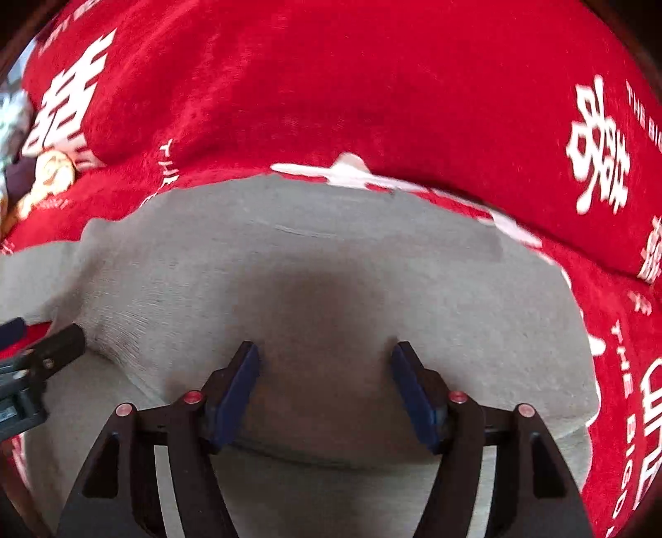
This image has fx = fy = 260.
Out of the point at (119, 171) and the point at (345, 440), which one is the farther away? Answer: point at (119, 171)
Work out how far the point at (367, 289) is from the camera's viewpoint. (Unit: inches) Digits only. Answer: 6.1
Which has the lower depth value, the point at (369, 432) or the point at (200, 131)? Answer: point at (369, 432)
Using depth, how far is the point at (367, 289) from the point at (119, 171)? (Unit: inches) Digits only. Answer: 17.5
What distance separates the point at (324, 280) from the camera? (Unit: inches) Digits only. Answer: 6.2
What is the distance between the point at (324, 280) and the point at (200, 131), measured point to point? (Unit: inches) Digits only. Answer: 9.5
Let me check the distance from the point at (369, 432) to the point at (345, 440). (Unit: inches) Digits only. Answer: 0.4
